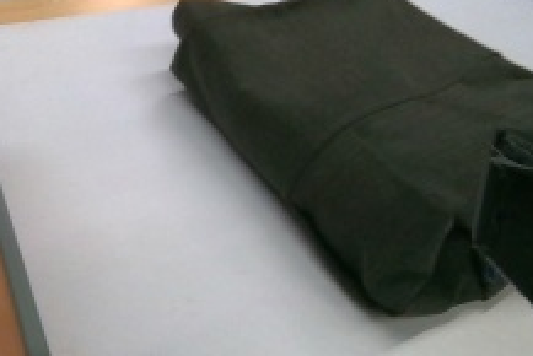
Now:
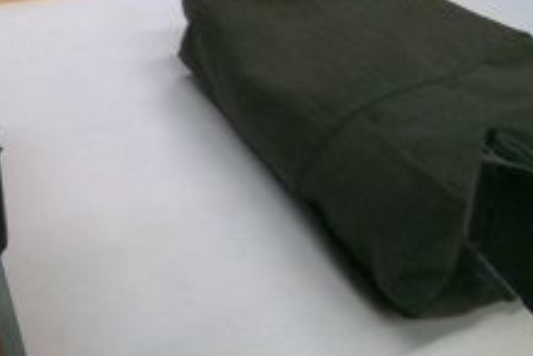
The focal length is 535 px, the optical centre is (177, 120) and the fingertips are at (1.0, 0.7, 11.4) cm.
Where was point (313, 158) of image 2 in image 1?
[304, 169]
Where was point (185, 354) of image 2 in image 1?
out of view
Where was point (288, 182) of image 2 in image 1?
[281, 192]
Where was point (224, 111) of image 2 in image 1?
[218, 126]
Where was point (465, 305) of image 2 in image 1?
[443, 303]
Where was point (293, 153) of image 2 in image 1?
[286, 165]
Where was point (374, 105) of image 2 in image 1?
[362, 120]
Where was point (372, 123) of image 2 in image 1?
[360, 138]
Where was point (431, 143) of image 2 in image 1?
[415, 157]
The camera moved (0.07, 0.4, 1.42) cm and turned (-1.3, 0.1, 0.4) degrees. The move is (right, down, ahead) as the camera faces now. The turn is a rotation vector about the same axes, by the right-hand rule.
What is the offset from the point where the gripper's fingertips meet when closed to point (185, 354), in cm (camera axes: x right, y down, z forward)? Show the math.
Same point in image 1: out of view, so can't triangulate
Estimated depth ≈ 19.9 cm
Right of the camera = (x − centre x) × depth / focal length = (185 − 177) × 19.9 / 535 = 0.3 cm
Down from the camera = (y − centre y) × depth / focal length = (354 − 120) × 19.9 / 535 = 8.7 cm
From the fingertips = (right, down, depth) − fingertips = (0.3, 8.7, 19.9) − (1.0, 0.7, 11.4) = (-0.7, 8.0, 8.5) cm
Between the fingers? no
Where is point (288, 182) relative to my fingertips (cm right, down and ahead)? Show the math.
Same point in image 1: (281, 192)
Lens distortion: small
Corrected for the turn = (281, 192) rotated by (1.3, -0.1, -0.4) degrees = (280, 179)
Disparity in x = 280 − 288 = -8 px, too small to triangulate
Estimated depth ≈ 26.0 cm
Right of the camera = (x − centre x) × depth / focal length = (288 − 177) × 26.0 / 535 = 5.4 cm
Down from the camera = (y − centre y) × depth / focal length = (182 − 120) × 26.0 / 535 = 3.0 cm
From the fingertips = (right, down, depth) − fingertips = (5.4, 3.0, 26.0) − (1.0, 0.7, 11.4) = (4.4, 2.3, 14.6) cm
Between the fingers? no
